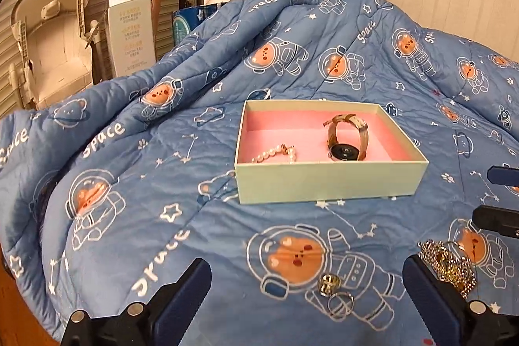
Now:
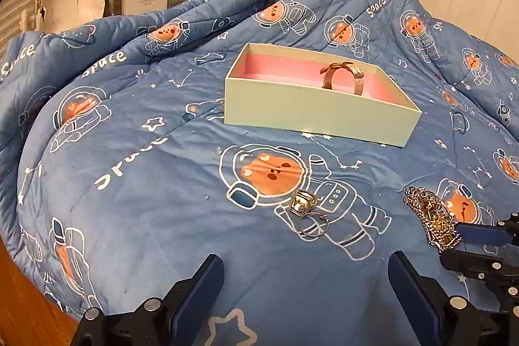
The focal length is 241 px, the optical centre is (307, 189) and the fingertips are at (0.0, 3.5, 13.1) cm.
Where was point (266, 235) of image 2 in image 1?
[302, 322]
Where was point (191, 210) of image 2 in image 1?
[233, 310]
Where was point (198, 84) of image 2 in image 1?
[204, 155]
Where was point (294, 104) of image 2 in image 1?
[306, 180]
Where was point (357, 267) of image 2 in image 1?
[381, 336]
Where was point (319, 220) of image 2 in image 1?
[345, 298]
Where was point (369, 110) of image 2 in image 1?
[378, 171]
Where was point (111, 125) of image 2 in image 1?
[129, 218]
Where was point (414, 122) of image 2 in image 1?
[422, 171]
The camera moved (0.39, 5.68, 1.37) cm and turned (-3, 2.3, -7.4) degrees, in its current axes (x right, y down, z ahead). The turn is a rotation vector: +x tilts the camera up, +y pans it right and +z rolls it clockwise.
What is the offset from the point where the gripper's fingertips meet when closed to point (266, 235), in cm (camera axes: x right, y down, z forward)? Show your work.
Match in image 1: (302, 322)
Lens distortion: too large to triangulate
Estimated depth ≈ 14.0 cm
Right of the camera ≈ -2.5 cm
Down from the camera ≈ 2.8 cm
Offset = (right, down, depth) − fingertips = (-2.5, 2.8, 14.0) − (0.0, 3.5, 13.1) = (-2.5, -0.7, 0.9) cm
Between the fingers? maybe
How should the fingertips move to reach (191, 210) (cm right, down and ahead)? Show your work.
Match in image 1: (233, 310)
Lens distortion: too large to triangulate
Estimated depth ≈ 13.7 cm
Right of the camera ≈ -7.2 cm
Down from the camera ≈ 1.3 cm
Offset = (right, down, depth) − fingertips = (-7.2, 1.3, 13.7) − (0.0, 3.5, 13.1) = (-7.2, -2.2, 0.6) cm
Between the fingers? no
